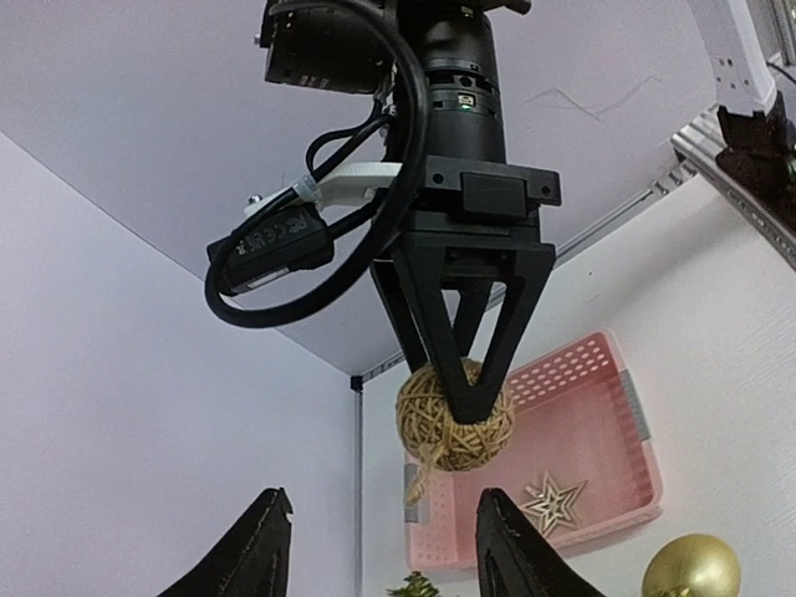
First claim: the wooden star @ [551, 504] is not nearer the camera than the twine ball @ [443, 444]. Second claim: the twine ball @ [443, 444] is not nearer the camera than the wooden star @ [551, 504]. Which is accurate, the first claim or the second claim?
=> the first claim
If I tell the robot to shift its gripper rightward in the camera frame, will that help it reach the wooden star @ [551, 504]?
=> yes
